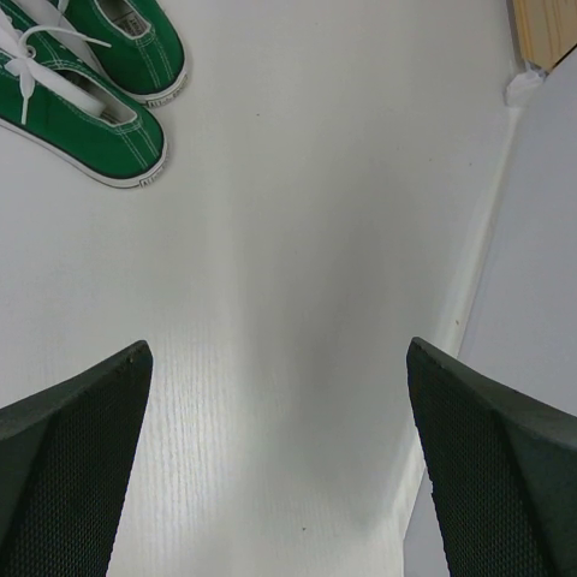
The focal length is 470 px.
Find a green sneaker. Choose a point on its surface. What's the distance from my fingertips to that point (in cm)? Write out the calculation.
Where the fingertips would meet: at (275, 349), depth ≈ 14.9 cm
Green sneaker: at (0, 65), depth ≈ 32.5 cm
Forward = object depth - fingertip depth = 32.5 - 14.9 = 17.6 cm
Right of the fingertips ≈ -19.4 cm
Down from the fingertips ≈ -17.5 cm
Total distance = √(forward² + right² + down²) = √(17.6² + (-19.4)² + (-17.5)²) = 31.5 cm
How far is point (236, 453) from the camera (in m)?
0.357
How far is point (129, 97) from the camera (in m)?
0.343
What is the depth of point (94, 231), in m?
0.370
